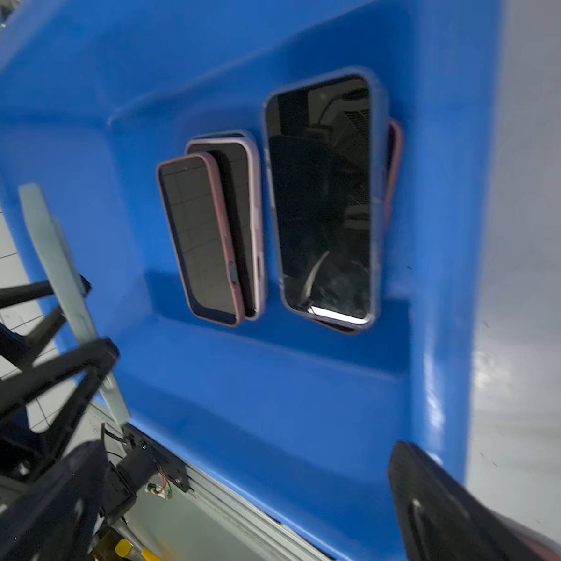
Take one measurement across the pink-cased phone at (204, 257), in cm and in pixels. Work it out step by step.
Real size ≈ 14.8 cm
Edges: (183, 156), (219, 323)
Size in pixels = √((219 - 183)² + (323 - 156)²) = 171 px
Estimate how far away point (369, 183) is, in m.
0.184
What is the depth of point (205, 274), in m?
0.301
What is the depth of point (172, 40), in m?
0.224
